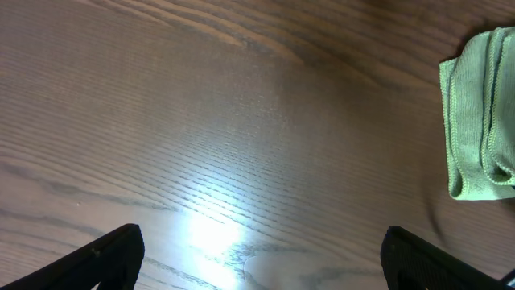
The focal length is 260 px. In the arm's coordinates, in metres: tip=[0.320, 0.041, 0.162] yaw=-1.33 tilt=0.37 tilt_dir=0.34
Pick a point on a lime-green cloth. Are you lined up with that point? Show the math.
Lime-green cloth: at (478, 73)
Spot straight below the gripper: (264, 164)
Error right in the image ≈ 0.195 m
Error up in the image ≈ 0.089 m
Image right, in the arm's axes = (cos(yaw), sin(yaw)) = (cos(-1.33), sin(-1.33)) = (0.238, -0.971)
Image up, in the arm's axes = (-sin(yaw), cos(yaw)) = (0.971, 0.238)
Move = error right × image right + error up × image up = 0.195 × (0.238, -0.971) + 0.089 × (0.971, 0.238) = (0.133, -0.168) m
Goal = tip + move = (0.320, 0.041) + (0.133, -0.168) = (0.453, -0.127) m
Length of the move = √(0.133² + (-0.168)²) = 0.214 m
Lined up (within 0.02 m)? 0.214 ≥ 0.02, so no
